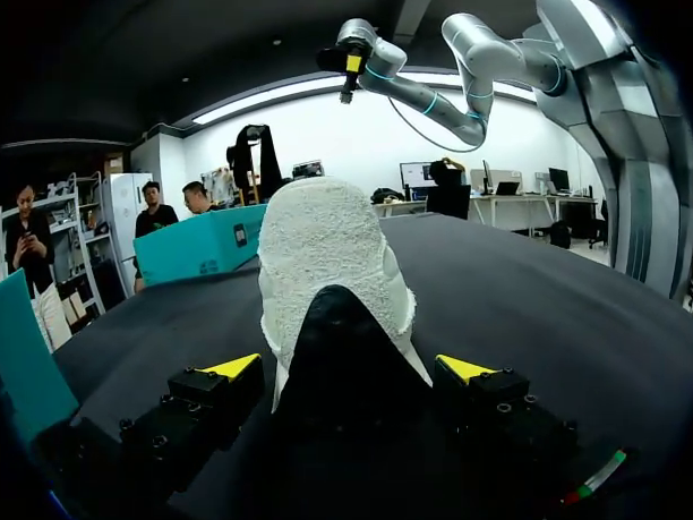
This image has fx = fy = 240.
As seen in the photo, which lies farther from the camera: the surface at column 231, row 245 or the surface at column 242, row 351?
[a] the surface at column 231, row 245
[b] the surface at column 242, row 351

[a]

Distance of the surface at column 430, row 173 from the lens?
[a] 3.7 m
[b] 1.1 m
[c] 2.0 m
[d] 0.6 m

[c]

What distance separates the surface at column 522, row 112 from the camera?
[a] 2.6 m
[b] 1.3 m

[a]

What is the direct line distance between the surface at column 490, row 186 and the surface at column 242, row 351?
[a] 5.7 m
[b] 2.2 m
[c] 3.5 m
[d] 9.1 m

[c]

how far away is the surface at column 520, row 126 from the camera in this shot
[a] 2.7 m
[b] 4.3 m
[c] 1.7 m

[a]

